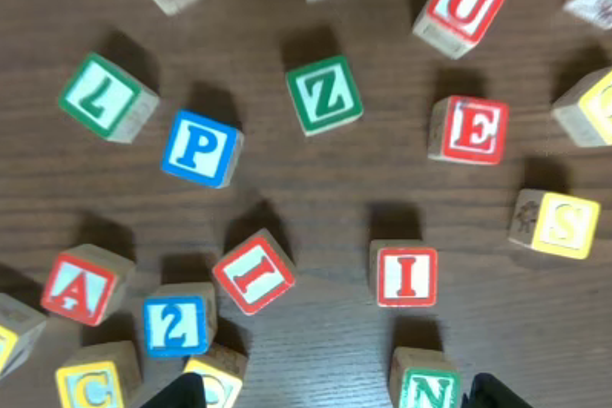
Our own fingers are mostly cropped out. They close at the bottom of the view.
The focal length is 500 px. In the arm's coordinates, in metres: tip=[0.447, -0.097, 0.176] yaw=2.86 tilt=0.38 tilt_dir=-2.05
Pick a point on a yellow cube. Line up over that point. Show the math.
Yellow cube: pixel (98, 379)
Spot straight below the gripper: (304, 258)
Error right in the image ~ -0.103 m
Error up in the image ~ -0.057 m
Image right, in the arm's axes = (cos(yaw), sin(yaw)) = (cos(2.86), sin(2.86)) = (-0.961, 0.278)
Image up, in the arm's axes = (-sin(yaw), cos(yaw)) = (-0.278, -0.961)
Move = error right * image right + error up * image up = -0.103 * (-0.961, 0.278) + (-0.057) * (-0.278, -0.961) = (0.115, 0.026) m
Target = tip + move = (0.447, -0.097) + (0.115, 0.026) = (0.562, -0.071) m
Distance to move = sqrt(0.115**2 + 0.026**2) = 0.118 m
Lined up to begin with (within 0.02 m)? 0.118 >= 0.02, so no
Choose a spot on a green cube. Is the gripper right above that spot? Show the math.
Green cube: pixel (322, 88)
Spot straight below the gripper: (304, 258)
Error right in the image ~ 0.007 m
Error up in the image ~ 0.086 m
Image right, in the arm's axes = (cos(yaw), sin(yaw)) = (cos(2.86), sin(2.86)) = (-0.961, 0.278)
Image up, in the arm's axes = (-sin(yaw), cos(yaw)) = (-0.278, -0.961)
Move = error right * image right + error up * image up = 0.007 * (-0.961, 0.278) + 0.086 * (-0.278, -0.961) = (-0.031, -0.081) m
Target = tip + move = (0.447, -0.097) + (-0.031, -0.081) = (0.416, -0.178) m
Distance to move = sqrt((-0.031)**2 + (-0.081)**2) = 0.087 m
Lined up (within 0.02 m)? 0.087 >= 0.02, so no
